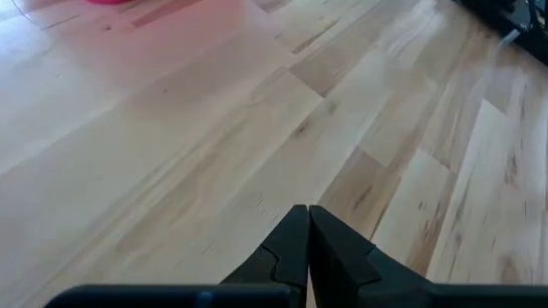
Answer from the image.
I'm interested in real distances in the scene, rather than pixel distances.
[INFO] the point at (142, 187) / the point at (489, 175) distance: 29cm
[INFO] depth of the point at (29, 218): 15cm
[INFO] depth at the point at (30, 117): 18cm
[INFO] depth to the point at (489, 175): 29cm
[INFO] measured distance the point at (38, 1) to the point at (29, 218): 15cm
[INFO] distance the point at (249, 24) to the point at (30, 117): 18cm
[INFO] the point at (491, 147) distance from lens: 32cm
